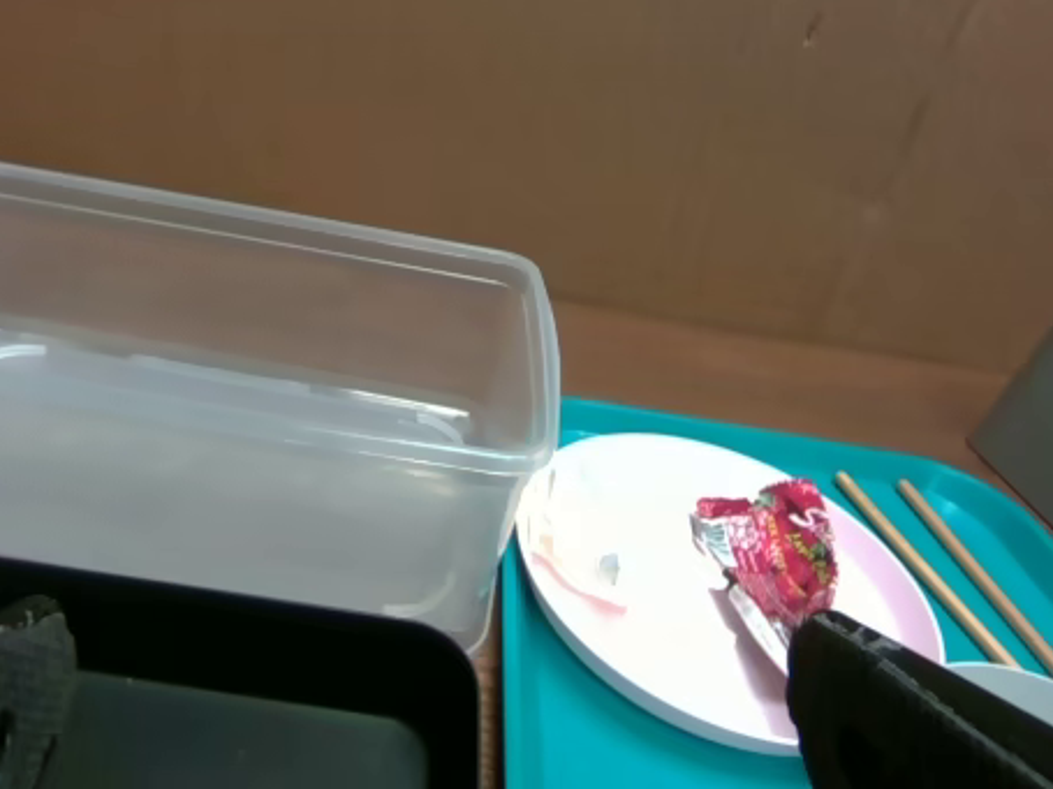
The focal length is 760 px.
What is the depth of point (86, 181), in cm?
38.9
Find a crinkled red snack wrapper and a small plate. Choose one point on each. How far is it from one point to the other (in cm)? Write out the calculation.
Crinkled red snack wrapper: pixel (764, 535), depth ≈ 34.1 cm
Small plate: pixel (656, 635), depth ≈ 31.4 cm
Difference in the image plane ≈ 6.8 cm
Depth difference = 34.1 - 31.4 = 2.7 cm
Straight-line distance = √(difference in the image plane² + depth difference²) = √(6.8² + 2.7²) = 7.3 cm
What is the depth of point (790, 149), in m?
0.553
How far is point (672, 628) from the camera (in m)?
0.319
